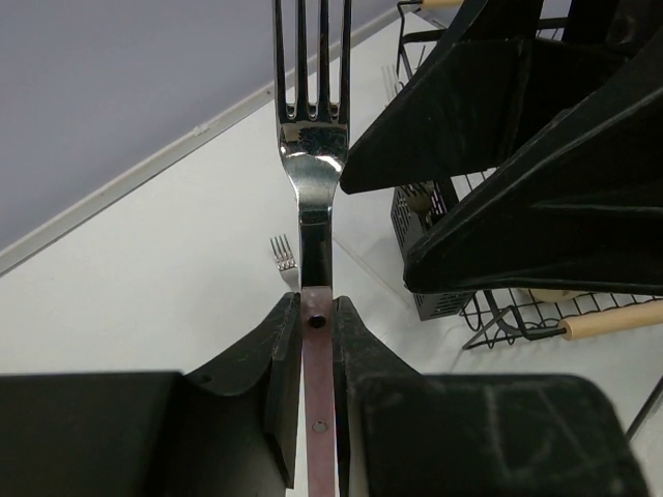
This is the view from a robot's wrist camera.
Which one's nearer, the point at (369, 182) or the point at (107, 74)? Answer: The point at (369, 182), it seems.
At what distance from the camera does the fork at (312, 186) appear? Answer: Somewhere near 132 millimeters.
Which is at less depth: the point at (429, 283) or the point at (52, 254)? Answer: The point at (429, 283) is nearer the lens.
please estimate depth for the point at (591, 317) Answer: Somewhere near 336 millimeters.
Depth of the point at (552, 371) from the viewer? Answer: The point at (552, 371) sits about 508 millimeters away.
From the camera's point of view, is the point at (61, 260) more than 1000 millimeters away? True or false? Answer: false
